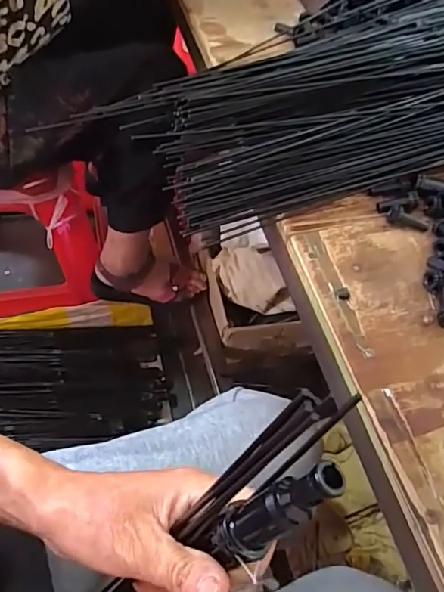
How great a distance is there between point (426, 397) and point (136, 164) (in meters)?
0.587

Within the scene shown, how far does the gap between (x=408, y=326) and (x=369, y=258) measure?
2.92 inches

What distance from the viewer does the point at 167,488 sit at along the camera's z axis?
0.846 feet

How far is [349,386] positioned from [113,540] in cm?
23.7

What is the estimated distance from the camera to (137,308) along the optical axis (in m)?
1.202

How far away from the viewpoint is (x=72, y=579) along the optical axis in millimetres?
415

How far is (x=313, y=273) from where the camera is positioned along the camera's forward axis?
18.24 inches

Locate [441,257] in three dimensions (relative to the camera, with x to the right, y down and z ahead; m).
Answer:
(0.196, -0.034, 0.472)

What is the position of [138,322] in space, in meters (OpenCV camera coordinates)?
(-0.204, 0.066, 1.203)

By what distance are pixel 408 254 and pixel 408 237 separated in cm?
2.2

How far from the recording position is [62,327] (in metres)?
1.163

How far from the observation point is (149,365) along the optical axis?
1141 millimetres

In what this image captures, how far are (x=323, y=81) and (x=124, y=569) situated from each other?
0.498 metres

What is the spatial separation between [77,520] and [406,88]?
1.752ft

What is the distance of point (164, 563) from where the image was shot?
0.229 metres

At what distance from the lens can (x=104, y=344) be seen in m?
1.157

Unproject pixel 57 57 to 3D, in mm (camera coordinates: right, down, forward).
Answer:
(-248, -355, 752)

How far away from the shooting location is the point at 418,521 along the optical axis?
1.168 ft
